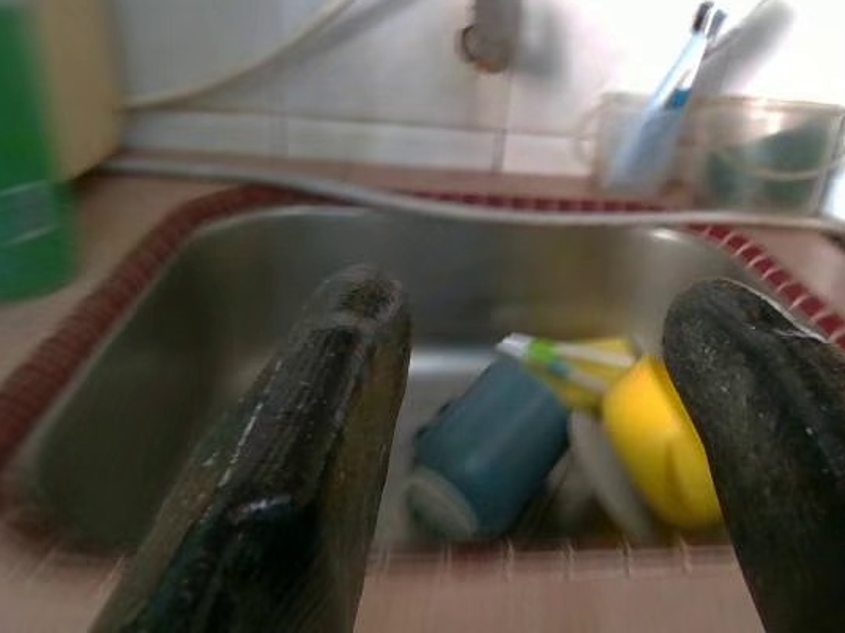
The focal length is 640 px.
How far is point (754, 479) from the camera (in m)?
0.075
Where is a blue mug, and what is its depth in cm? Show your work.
Position in the image: (487, 451)
Endpoints: (428, 523), (543, 385)
Size in the image = √((543 - 428)² + (523 - 385)²) = 180 px
Actual size ≈ 11.5 cm
Distance from the camera = focal length · actual size / size in the image = 640 · 11.5 / 180 = 40.9 cm
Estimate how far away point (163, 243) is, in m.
0.385
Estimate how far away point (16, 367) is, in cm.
25.9
